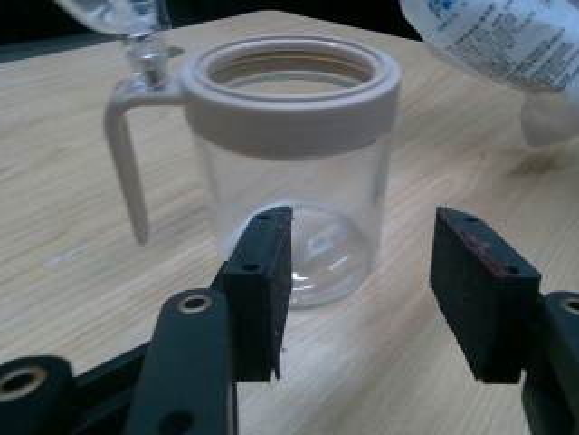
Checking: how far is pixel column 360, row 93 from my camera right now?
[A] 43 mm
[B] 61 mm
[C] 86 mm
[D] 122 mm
[D]
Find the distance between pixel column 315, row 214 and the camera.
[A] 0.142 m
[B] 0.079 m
[A]
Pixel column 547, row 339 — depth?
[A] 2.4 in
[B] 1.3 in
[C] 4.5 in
[A]
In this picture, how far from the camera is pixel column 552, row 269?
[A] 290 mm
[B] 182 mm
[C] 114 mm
[B]
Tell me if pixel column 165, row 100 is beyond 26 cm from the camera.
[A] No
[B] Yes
[A]
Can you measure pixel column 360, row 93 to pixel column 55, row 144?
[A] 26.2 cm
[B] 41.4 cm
[A]
